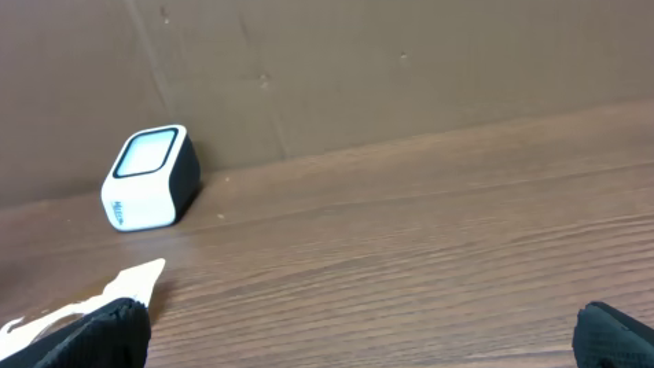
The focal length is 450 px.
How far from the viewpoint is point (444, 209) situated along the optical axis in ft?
1.467

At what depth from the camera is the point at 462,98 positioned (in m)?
0.587

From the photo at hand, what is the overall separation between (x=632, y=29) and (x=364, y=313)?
48.9 cm

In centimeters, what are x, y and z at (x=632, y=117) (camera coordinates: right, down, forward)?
(37.9, -8.2, 51.6)

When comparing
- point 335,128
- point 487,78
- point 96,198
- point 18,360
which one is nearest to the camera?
point 18,360

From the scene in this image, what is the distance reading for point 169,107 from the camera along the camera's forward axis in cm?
65.1

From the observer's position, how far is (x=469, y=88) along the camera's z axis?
0.580 meters

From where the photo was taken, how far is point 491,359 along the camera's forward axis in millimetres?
287

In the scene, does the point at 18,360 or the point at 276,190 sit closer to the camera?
the point at 18,360

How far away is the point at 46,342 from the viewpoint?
0.250 ft

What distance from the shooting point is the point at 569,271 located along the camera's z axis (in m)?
0.333

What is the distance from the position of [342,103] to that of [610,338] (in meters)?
0.554

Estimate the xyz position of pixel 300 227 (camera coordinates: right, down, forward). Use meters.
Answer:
(-0.027, 0.046, 0.487)

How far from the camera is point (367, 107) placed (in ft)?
2.011

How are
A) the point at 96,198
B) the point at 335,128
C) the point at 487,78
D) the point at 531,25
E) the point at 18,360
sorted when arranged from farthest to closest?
1. the point at 96,198
2. the point at 335,128
3. the point at 487,78
4. the point at 531,25
5. the point at 18,360

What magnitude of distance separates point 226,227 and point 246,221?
0.081 ft

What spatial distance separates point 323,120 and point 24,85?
43.2 centimetres

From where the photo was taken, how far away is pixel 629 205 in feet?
1.242

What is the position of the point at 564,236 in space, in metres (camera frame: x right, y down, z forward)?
(0.202, 0.045, 0.366)

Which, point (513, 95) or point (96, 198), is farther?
point (96, 198)

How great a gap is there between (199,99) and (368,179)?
27.3 cm

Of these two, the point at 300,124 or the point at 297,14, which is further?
the point at 300,124

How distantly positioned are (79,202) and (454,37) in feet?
1.956
